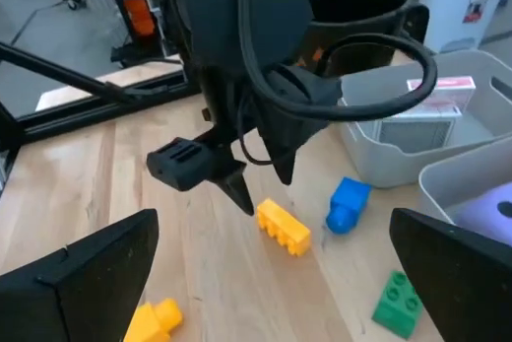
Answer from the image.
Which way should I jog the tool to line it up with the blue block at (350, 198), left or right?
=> right
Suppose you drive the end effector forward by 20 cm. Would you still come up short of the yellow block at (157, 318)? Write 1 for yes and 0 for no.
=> 0
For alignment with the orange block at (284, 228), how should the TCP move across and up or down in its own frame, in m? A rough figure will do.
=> 0.03 m to the right, 0.12 m down
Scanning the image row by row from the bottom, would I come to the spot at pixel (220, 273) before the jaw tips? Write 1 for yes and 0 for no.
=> 1
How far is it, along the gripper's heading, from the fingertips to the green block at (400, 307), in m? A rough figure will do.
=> 0.12 m
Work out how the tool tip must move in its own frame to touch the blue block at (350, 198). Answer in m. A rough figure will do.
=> 0.10 m to the right, 0.10 m down, 0.21 m forward
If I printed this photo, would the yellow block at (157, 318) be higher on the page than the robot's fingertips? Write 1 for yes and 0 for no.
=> 0
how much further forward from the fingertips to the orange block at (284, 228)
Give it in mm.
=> 193 mm
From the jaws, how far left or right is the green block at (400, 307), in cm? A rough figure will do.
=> 13 cm to the right
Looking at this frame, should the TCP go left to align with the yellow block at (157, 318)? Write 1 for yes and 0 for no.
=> 1
